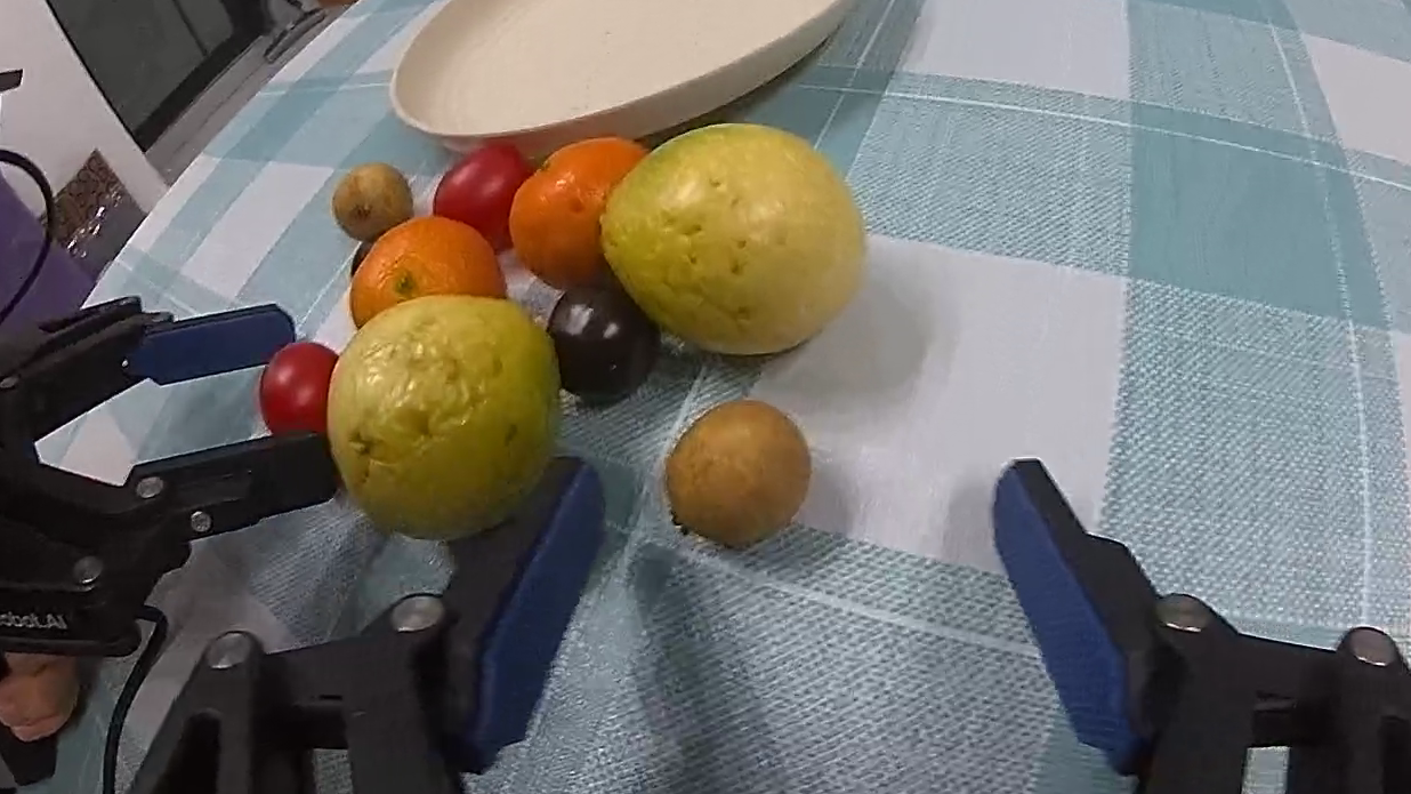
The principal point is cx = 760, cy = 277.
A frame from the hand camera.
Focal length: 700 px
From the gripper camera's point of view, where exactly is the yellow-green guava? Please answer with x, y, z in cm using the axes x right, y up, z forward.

(-6.1, -1.9, 11.0)

